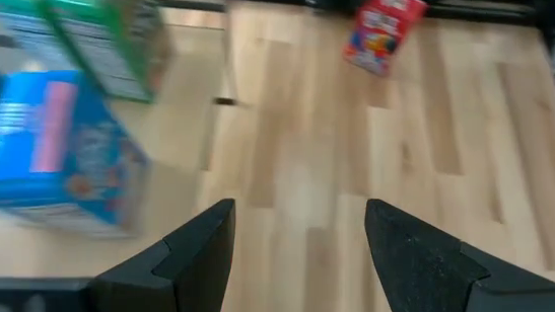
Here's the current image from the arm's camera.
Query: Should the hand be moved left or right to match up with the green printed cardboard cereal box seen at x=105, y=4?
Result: I'm going with left.
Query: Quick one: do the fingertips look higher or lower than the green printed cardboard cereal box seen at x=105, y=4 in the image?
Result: In the image, the fingertips appear lower than the green printed cardboard cereal box seen at x=105, y=4.
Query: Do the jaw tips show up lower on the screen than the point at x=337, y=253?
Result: No.
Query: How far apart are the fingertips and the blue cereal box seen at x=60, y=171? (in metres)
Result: The fingertips are 0.134 m from the blue cereal box seen at x=60, y=171.
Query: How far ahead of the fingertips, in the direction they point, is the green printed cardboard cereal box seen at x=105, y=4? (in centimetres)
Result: 14.6 cm more.
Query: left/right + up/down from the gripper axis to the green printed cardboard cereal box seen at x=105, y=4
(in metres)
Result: Aligning the claw with the green printed cardboard cereal box seen at x=105, y=4 in the gripper's frame takes 0.126 m to the left and 0.078 m up.
